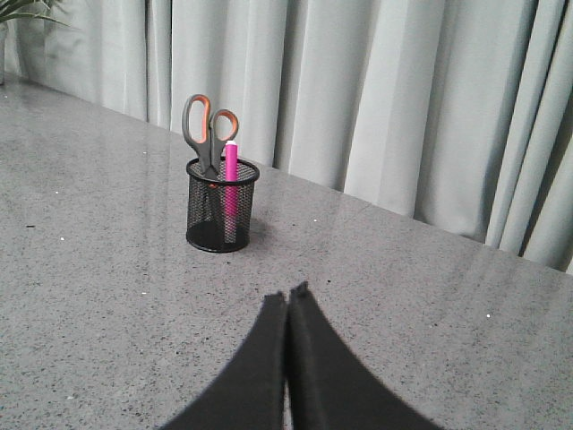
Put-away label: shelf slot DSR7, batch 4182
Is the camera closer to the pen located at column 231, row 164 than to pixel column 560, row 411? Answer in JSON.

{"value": false}

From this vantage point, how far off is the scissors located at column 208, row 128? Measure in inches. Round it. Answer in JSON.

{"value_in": 22}

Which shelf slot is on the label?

DSR7

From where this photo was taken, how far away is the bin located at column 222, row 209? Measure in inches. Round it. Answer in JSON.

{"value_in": 21}

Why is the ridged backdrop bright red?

It isn't red; it's whitish grey.

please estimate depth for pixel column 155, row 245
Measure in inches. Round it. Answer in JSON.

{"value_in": 21}

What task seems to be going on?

Possibly handling stationery on a counter

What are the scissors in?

A black wire-mesh cup

